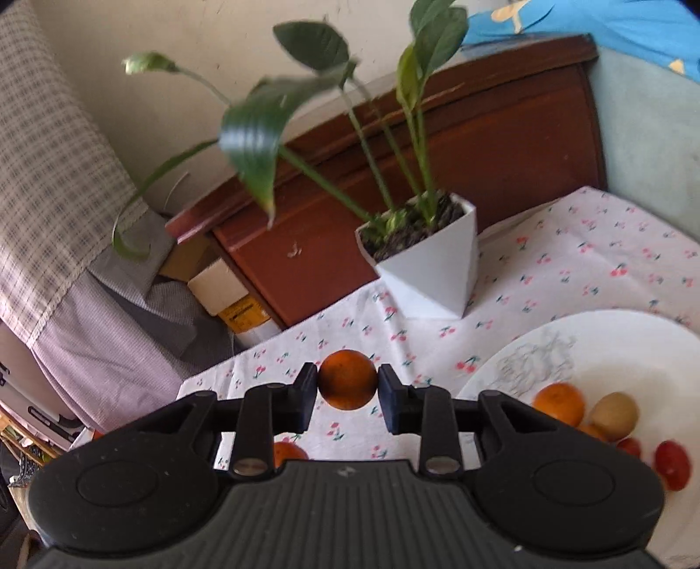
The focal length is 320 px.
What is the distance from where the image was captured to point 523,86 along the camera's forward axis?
0.230m

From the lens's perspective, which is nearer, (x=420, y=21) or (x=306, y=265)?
(x=420, y=21)

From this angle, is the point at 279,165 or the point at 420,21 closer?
the point at 420,21

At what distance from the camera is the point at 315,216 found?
11.73 inches

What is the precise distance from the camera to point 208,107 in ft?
1.833

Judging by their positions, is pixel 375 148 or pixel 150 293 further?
pixel 150 293

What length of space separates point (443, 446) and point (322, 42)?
0.960 feet

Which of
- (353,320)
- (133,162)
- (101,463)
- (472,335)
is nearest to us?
(101,463)

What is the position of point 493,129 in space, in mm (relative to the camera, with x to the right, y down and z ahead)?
(140, -156, 257)

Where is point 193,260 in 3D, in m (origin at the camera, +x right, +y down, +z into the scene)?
(-0.275, -0.062, 0.545)

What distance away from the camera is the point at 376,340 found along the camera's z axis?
0.291 m

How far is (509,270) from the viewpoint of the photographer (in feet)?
0.882

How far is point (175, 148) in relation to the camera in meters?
0.600

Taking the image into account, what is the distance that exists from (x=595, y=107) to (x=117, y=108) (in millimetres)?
879

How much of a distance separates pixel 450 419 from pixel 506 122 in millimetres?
293

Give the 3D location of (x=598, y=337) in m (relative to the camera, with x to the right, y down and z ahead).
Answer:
(0.162, 0.028, 0.161)

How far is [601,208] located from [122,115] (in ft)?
2.892

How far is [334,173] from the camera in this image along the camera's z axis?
0.889 feet

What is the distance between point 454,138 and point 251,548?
1.019 feet

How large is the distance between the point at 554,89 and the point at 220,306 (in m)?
0.533

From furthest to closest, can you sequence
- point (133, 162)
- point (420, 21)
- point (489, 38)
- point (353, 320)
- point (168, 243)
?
point (133, 162) > point (168, 243) > point (489, 38) > point (353, 320) > point (420, 21)

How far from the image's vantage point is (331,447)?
0.726 feet

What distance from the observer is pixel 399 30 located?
19.11 inches
